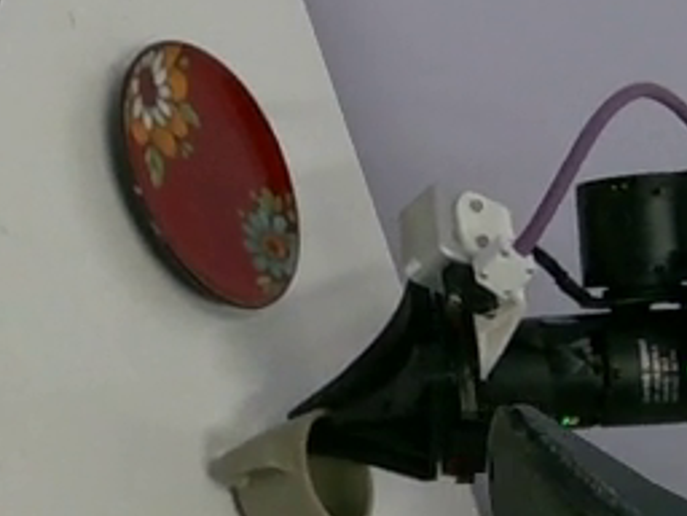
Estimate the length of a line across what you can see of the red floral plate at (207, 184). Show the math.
True size: about 15.7 cm
Edge pixels: (142, 51), (267, 301)
Size in pixels = sqrt((267 - 142)^2 + (301 - 51)^2) = 280 px
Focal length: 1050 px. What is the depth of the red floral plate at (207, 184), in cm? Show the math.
Distance = focal length * true size / size in pixels = 1050 * 15.7 / 280 = 58.9 cm
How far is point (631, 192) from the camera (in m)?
0.49
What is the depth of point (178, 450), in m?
0.53
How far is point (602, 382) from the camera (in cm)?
48.5
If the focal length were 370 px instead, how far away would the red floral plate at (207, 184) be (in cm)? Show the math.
Distance = focal length * true size / size in pixels = 370 * 15.7 / 280 = 20.7 cm
